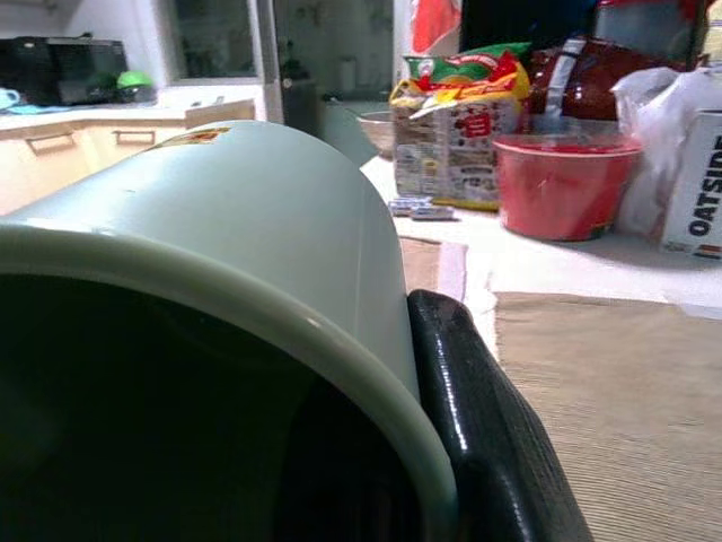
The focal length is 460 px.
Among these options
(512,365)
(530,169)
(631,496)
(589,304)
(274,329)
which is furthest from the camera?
(530,169)

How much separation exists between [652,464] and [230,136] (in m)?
0.202

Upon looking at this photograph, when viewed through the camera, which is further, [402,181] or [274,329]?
[402,181]

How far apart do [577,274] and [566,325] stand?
81mm

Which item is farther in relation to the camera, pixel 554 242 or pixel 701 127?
pixel 554 242

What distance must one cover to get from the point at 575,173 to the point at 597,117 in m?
0.118

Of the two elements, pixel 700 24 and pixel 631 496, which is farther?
pixel 700 24

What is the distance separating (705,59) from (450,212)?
257mm

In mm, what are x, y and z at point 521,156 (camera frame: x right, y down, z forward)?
(134, -98, 388)

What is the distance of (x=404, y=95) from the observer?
500 millimetres

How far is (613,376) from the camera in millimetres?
233

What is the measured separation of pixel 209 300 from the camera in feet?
0.143

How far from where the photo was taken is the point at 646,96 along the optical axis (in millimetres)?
361

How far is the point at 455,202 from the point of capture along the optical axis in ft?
1.647

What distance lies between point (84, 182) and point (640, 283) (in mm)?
357

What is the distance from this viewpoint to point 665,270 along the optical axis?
0.345m

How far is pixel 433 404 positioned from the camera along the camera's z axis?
0.053 metres

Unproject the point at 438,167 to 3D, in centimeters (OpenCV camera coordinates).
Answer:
(8.0, -11.3, 49.6)

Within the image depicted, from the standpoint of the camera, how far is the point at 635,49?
18.52 inches

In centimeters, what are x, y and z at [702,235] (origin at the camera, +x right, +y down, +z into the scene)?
(26.5, -2.8, 35.5)

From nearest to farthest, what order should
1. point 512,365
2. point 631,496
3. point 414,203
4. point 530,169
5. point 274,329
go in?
point 274,329, point 631,496, point 512,365, point 530,169, point 414,203

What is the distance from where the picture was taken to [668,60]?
0.433 m

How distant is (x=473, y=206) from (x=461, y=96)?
115 millimetres
